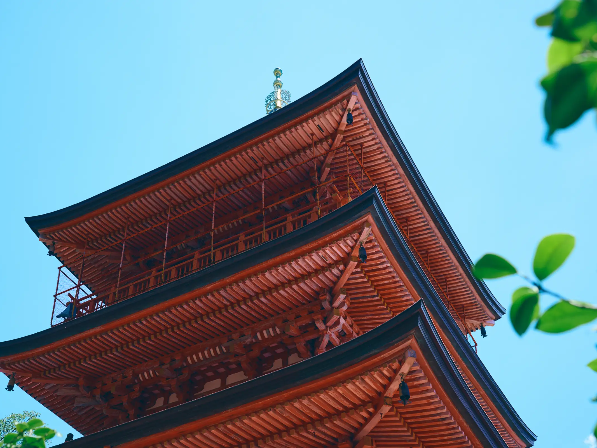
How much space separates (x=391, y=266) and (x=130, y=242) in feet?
25.4

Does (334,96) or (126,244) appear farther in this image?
(126,244)

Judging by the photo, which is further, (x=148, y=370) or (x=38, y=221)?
(x=38, y=221)

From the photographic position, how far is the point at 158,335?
13.3 m

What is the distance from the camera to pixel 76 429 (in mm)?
15702

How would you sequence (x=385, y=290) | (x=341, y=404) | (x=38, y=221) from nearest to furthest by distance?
(x=341, y=404), (x=385, y=290), (x=38, y=221)

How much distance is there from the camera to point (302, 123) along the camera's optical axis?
562 inches

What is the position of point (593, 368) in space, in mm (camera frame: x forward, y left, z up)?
(3191, -1425, -699)

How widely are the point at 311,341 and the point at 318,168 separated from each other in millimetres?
4233

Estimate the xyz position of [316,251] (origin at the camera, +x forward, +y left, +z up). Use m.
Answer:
(11.56, -0.32, -0.49)

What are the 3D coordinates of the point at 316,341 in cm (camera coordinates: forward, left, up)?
(1234, -35, -227)

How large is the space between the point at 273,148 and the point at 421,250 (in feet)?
15.9

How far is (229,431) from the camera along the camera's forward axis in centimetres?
1052

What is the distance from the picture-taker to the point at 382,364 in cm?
957

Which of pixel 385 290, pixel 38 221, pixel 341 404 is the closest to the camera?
pixel 341 404

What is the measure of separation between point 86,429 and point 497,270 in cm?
1525

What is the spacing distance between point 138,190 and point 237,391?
23.7 ft

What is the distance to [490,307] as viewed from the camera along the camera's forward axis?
18.5 metres

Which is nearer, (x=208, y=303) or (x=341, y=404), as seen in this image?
(x=341, y=404)

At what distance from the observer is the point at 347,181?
14.6 metres

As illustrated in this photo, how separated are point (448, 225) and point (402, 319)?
7708 millimetres

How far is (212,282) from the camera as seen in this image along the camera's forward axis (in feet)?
40.6

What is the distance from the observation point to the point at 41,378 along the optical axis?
1458cm
